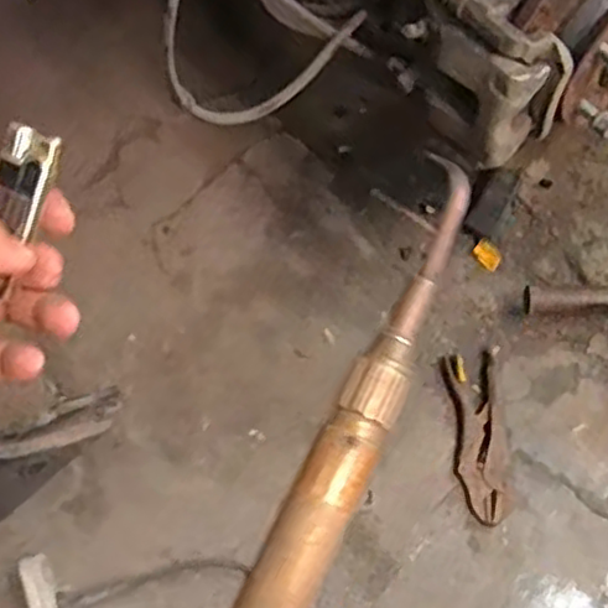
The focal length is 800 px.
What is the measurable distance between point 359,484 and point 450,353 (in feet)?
2.098

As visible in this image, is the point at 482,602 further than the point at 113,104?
No

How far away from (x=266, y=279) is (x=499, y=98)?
0.431 metres

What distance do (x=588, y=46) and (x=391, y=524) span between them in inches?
19.92

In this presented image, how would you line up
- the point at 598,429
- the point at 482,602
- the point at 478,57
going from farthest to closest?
the point at 598,429 → the point at 482,602 → the point at 478,57

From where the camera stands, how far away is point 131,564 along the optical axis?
0.848 m

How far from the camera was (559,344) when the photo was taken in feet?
3.176

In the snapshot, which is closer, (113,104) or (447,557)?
(447,557)

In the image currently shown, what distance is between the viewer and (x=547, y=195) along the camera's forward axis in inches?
41.97

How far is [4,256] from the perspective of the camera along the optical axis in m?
0.351

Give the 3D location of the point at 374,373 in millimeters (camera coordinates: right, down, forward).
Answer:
(30, 29, 338)

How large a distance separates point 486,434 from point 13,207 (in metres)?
0.643

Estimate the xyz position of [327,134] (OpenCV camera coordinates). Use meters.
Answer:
(0.034, -0.235, 1.119)

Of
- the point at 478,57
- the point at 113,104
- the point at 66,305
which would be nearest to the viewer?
the point at 66,305

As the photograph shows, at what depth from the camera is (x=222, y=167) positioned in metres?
1.089

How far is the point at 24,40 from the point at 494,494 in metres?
0.840

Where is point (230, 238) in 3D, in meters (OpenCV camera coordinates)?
(-0.091, -0.083, 1.033)

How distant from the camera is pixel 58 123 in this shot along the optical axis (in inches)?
42.93

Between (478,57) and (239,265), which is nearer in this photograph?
(478,57)

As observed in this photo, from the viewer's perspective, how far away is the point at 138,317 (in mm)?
962

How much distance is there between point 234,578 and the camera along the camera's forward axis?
0.808m

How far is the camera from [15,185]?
36.5cm

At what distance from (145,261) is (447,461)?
0.435 m
